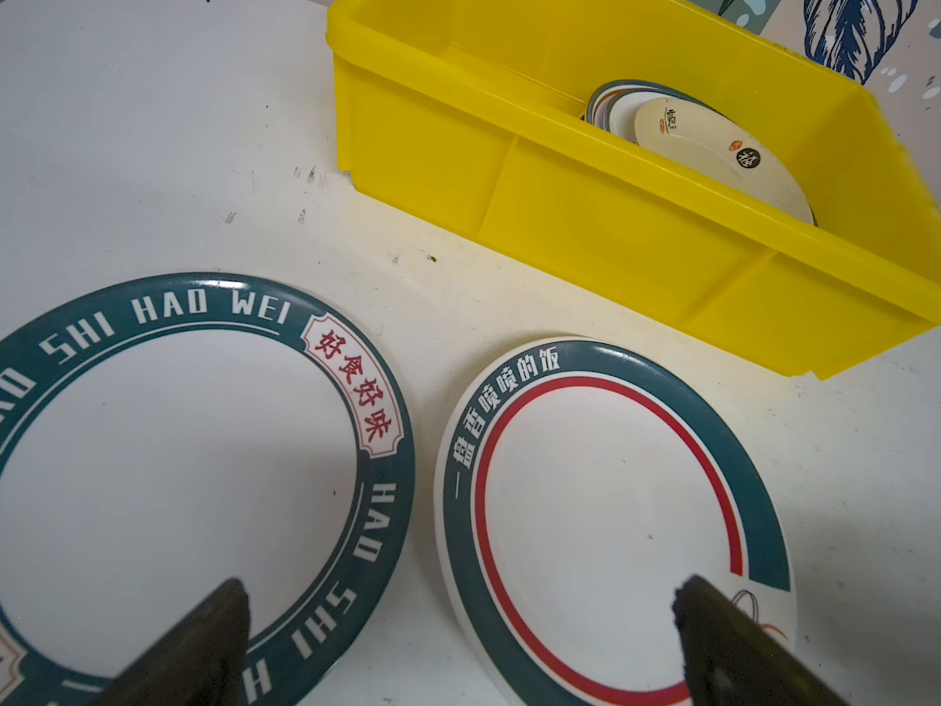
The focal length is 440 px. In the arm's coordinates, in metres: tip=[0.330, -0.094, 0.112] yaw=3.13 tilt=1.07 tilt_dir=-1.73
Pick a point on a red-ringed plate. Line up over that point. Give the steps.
Red-ringed plate: at (600, 529)
Spot straight below the gripper: (392, 631)
Offset right in the image ≈ 0.099 m
Offset up in the image ≈ 0.039 m
Image right, in the arm's axes = (cos(yaw), sin(yaw)) = (cos(3.13), sin(3.13)) = (-1.000, 0.012)
Image up, in the arm's axes = (-sin(yaw), cos(yaw)) = (-0.012, -1.000)
Move = offset right × image right + offset up × image up = 0.099 × (-1.000, 0.012) + 0.039 × (-0.012, -1.000) = (-0.099, -0.038) m
Target = tip + move = (0.330, -0.094) + (-0.099, -0.038) = (0.231, -0.132) m
Distance to move = √((-0.099)² + (-0.038)²) = 0.106 m
Already lined up (within 0.02 m)? 0.106 ≥ 0.02, so no
